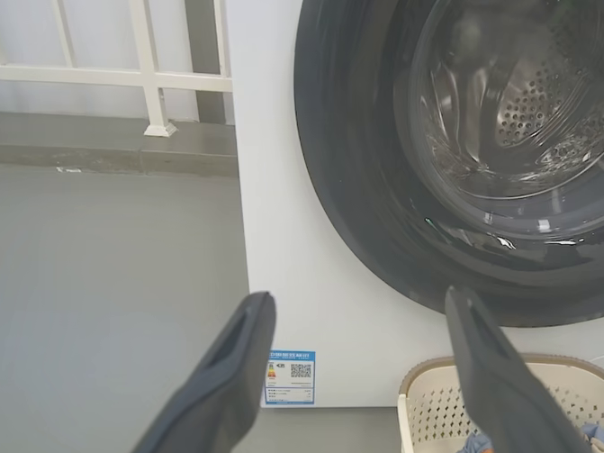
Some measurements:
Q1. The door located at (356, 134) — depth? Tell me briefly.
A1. It's 38.0 cm away.

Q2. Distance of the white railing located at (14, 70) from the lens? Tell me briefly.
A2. Looks like 118.9 cm.

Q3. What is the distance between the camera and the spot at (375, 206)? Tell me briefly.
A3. It's 40.7 cm away.

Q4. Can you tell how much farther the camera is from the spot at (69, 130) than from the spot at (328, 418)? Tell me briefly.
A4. It's 66.5 cm farther away.

